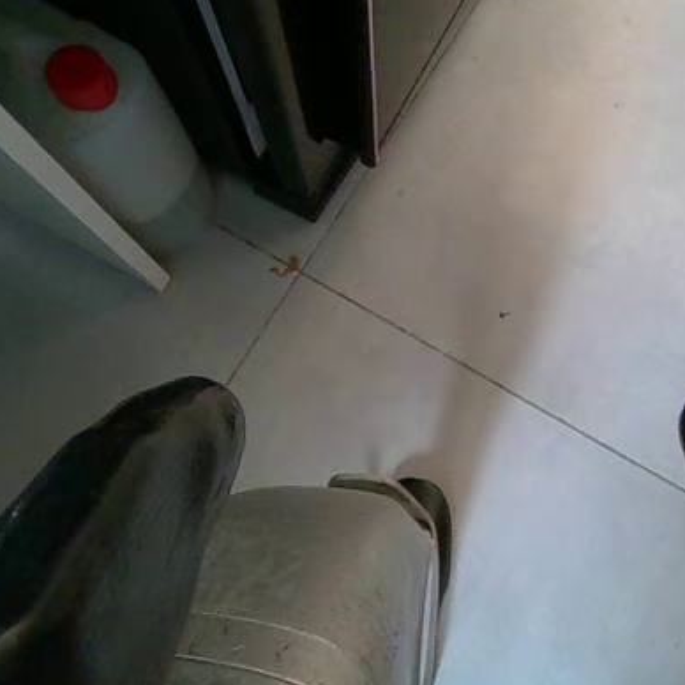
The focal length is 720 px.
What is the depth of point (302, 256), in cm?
70.3
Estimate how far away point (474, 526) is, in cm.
65.1
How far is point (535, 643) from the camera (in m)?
0.638
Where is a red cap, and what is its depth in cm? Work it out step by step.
Location: (82, 106)
Opposite edges: (46, 78), (117, 78)
Apparent size = 117 - 46 = 71 px
Physical size ≈ 4.4 cm
Depth = focal length * physical size / apparent size = 720 * 4.4 / 71 = 44.6 cm
